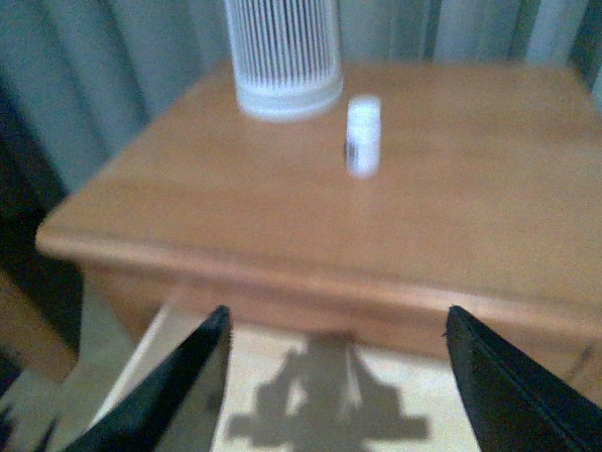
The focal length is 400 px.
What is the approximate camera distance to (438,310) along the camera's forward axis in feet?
0.79

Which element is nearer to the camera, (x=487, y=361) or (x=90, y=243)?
(x=487, y=361)

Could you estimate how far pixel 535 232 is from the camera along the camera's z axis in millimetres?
267

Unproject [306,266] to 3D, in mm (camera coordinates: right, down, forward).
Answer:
(3, 27, 267)

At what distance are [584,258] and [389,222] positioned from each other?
122 millimetres

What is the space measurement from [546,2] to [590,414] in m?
0.58

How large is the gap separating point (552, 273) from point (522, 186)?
3.48 inches

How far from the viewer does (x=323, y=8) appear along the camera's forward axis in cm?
38.2

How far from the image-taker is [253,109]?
0.44 meters

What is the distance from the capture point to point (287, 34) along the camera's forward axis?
0.38 m

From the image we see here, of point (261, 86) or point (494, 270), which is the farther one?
point (261, 86)

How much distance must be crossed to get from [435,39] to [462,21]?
42 millimetres

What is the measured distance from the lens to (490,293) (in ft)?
0.78

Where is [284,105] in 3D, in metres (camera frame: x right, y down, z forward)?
(-0.017, -0.125, 0.419)

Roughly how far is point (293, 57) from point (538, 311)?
309mm

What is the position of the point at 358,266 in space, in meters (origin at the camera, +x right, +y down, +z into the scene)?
(0.037, 0.027, 0.261)

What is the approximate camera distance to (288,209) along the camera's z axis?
1.004 ft

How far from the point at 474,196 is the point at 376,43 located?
0.38 metres

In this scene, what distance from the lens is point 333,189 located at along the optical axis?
31.9 cm

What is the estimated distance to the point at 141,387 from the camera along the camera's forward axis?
0.07 meters

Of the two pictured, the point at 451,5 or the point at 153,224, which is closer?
the point at 153,224

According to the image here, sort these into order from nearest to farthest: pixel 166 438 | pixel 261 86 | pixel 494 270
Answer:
pixel 166 438 → pixel 494 270 → pixel 261 86

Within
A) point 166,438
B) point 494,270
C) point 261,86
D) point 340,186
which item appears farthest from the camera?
point 261,86
